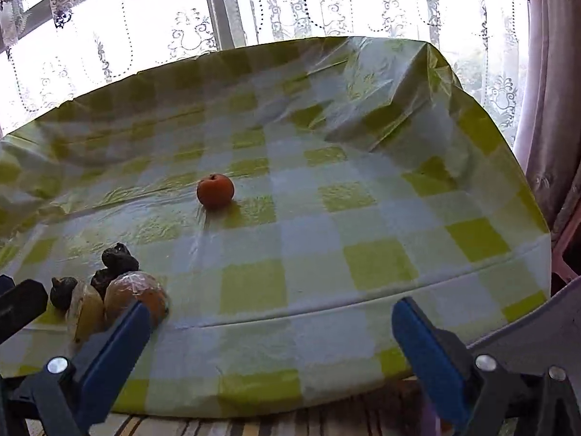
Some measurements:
Check whether the width of the lone orange is under 100 mm.

yes

What is the depth value of the lone orange? Report lengths in mm.

346 mm

